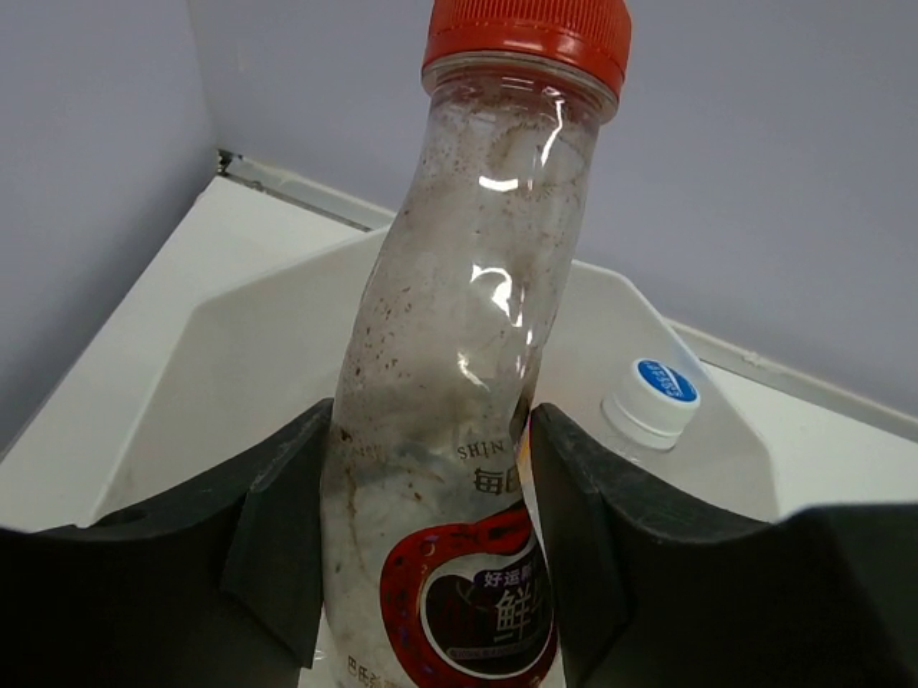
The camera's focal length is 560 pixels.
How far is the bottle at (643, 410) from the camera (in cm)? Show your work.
Real size ≈ 3.3 cm
Endpoints: (613, 390), (680, 434)
Size in the image = √((680 − 613)² + (434 − 390)²) = 80 px
Distance = focal length × real size ÷ size in the image = 560 × 3.3 ÷ 80 = 23.1 cm
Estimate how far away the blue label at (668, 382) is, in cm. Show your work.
Real size ≈ 2.6 cm
Endpoints: (639, 362), (695, 400)
Size in the image = √((695 − 639)² + (400 − 362)²) = 68 px
Distance = focal length × real size ÷ size in the image = 560 × 2.6 ÷ 68 = 21.4 cm
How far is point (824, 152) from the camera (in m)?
0.402
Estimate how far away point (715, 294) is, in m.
0.551
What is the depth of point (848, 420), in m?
0.619
